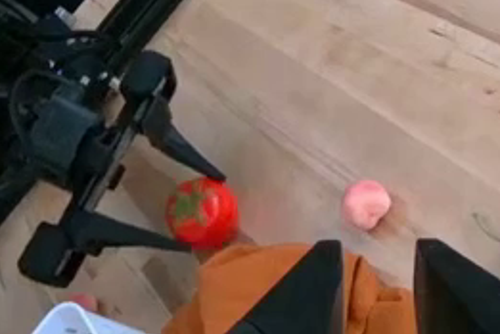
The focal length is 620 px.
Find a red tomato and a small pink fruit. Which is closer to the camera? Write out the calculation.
Red tomato: pixel (202, 206), depth ≈ 46.4 cm
Small pink fruit: pixel (366, 198), depth ≈ 41.8 cm
Compare the depths: 41.8 < 46.4
Answer: small pink fruit
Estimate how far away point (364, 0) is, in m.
0.531
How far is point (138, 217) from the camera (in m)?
0.561
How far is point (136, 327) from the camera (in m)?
0.502
